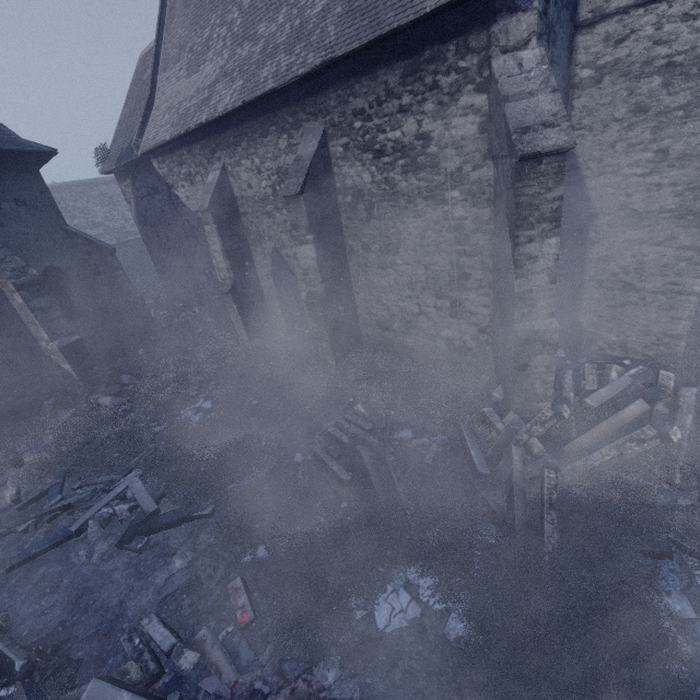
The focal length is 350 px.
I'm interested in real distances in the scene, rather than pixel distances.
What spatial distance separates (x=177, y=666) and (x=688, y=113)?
36.2ft

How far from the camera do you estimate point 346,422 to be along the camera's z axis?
7.97m

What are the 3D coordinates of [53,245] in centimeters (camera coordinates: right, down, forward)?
(-960, -338, 1131)

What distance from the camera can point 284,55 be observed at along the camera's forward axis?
7508 mm

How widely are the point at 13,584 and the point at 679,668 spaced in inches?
358

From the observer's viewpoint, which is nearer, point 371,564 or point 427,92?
point 371,564

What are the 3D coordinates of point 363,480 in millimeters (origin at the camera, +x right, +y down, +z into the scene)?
(238, 2271, 6082)

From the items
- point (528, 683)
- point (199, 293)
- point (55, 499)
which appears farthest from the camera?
point (199, 293)

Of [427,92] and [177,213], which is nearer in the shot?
[427,92]

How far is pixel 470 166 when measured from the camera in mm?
6230

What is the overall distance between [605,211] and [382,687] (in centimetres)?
885

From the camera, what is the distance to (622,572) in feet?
13.7

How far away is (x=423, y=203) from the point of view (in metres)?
7.11

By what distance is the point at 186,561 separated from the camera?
552 centimetres

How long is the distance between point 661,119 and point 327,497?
28.9 ft

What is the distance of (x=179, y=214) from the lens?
13.7 meters

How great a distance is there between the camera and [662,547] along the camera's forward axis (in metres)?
4.38

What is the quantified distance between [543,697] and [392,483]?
302 centimetres

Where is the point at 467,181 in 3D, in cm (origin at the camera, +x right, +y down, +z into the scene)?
(214, -308, 638)

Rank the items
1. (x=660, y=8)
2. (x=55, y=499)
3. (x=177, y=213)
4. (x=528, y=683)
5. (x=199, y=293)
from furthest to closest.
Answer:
(x=199, y=293)
(x=177, y=213)
(x=55, y=499)
(x=660, y=8)
(x=528, y=683)

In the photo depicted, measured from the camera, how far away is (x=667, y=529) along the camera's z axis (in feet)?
14.4

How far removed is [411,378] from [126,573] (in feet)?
21.8

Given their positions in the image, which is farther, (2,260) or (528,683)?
(2,260)
